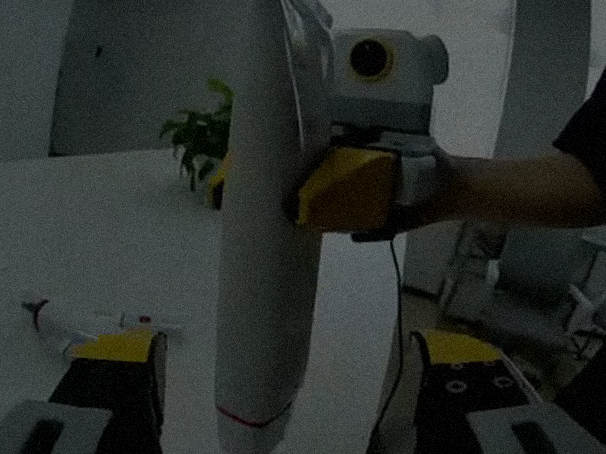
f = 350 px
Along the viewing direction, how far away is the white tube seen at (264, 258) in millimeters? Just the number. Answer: 100
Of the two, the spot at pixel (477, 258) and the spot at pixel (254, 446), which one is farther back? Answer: spot at pixel (477, 258)
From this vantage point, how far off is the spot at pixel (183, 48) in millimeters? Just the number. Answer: 2578
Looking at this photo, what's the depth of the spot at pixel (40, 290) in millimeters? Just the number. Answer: 412
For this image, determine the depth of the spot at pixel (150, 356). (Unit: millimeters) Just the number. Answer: 94
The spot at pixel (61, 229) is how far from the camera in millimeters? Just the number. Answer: 600
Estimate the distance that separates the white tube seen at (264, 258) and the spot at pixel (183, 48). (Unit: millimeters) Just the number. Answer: 3067
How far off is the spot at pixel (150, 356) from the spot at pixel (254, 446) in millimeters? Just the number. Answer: 65
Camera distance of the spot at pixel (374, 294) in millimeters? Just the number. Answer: 706
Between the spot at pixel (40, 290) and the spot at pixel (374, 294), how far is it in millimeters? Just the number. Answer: 608
